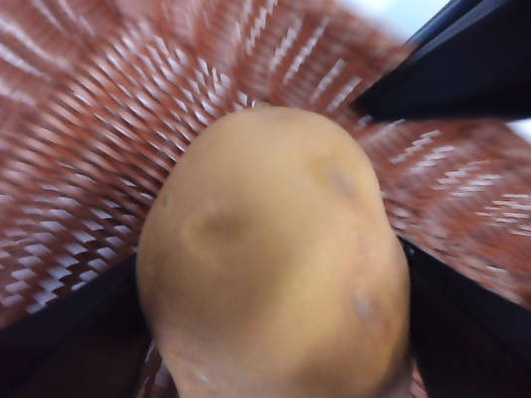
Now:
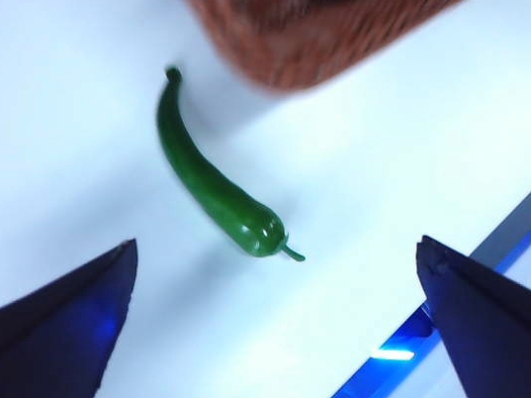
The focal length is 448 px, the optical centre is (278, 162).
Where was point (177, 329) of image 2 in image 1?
out of view
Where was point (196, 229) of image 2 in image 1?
out of view
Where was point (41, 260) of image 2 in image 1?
out of view
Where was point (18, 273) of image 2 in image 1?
out of view
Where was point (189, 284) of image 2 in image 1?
out of view
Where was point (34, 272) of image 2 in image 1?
out of view
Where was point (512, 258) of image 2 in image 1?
out of view
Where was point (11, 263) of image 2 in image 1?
out of view
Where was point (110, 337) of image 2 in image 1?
on the gripper
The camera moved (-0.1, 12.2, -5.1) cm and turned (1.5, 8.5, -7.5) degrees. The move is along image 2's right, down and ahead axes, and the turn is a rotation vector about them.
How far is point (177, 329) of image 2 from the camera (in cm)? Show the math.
Match in image 1: out of view, so can't triangulate
Estimated depth ≈ 30.1 cm
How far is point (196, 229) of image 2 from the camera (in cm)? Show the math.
Match in image 1: out of view, so can't triangulate
Estimated depth ≈ 31.8 cm
